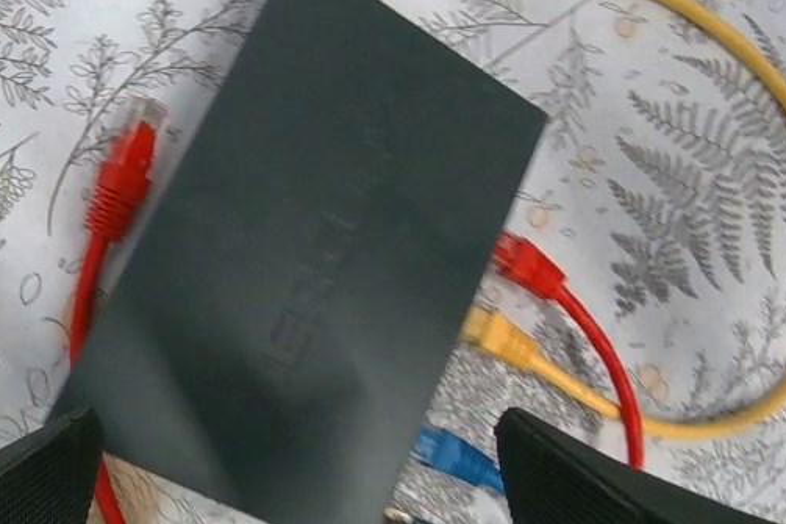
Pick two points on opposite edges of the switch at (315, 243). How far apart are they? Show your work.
Physical span ~ 15.8 cm
Edges: (204, 494), (413, 24)
Span in pixels = sqrt((413 - 204)**2 + (494 - 24)**2) = 514 px
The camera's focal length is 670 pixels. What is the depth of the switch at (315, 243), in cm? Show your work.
Depth = focal length * physical span / span in pixels = 670 * 15.8 / 514 = 20.6 cm
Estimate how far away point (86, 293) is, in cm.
20.3
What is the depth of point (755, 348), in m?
0.28
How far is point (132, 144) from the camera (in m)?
0.20
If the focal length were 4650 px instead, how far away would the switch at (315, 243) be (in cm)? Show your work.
Depth = focal length * physical span / span in pixels = 4650 * 15.8 / 514 = 142.9 cm
